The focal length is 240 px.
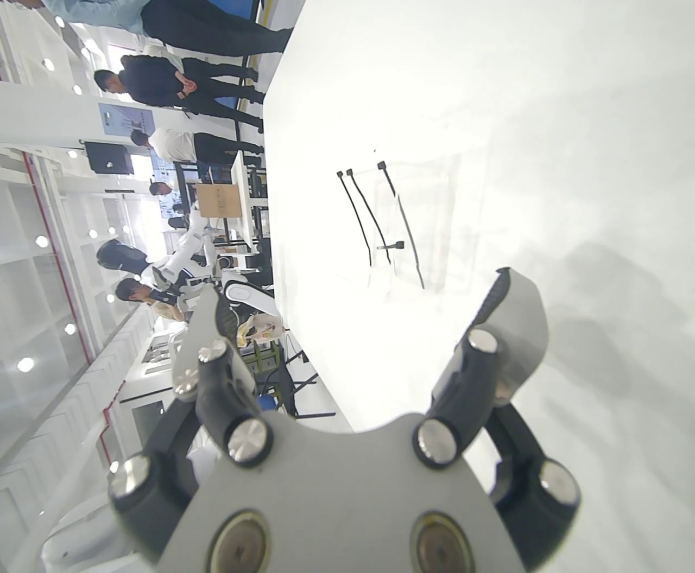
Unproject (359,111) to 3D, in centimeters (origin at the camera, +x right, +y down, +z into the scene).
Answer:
(-0.6, -16.0, 24.5)

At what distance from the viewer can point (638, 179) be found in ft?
0.293

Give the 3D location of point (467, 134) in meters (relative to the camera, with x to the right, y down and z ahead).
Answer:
(0.062, -0.082, 0.147)

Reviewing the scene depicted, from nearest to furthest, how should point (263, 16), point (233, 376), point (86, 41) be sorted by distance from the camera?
point (233, 376)
point (263, 16)
point (86, 41)

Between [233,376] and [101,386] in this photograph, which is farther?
[101,386]

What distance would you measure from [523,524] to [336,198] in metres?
0.316

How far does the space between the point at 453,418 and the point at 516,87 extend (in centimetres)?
15.2

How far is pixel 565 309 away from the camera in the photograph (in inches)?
4.49

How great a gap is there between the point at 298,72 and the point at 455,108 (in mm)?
327

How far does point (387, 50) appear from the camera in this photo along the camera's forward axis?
19.6 centimetres

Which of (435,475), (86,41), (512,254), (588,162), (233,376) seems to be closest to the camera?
(435,475)

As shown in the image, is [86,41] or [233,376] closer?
[233,376]

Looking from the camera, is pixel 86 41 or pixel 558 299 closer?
pixel 558 299

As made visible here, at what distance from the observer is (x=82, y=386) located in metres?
3.303

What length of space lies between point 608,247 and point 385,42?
218mm

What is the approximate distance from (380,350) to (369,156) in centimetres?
21.1

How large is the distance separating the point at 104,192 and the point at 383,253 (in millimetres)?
5363

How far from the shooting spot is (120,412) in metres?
3.922

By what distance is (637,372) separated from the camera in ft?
0.312

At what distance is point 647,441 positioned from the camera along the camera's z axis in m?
0.094

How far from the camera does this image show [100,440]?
3.634 m

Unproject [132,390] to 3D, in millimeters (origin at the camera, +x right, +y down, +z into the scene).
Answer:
(-3849, 2010, 3983)

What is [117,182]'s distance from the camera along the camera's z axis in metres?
3.642
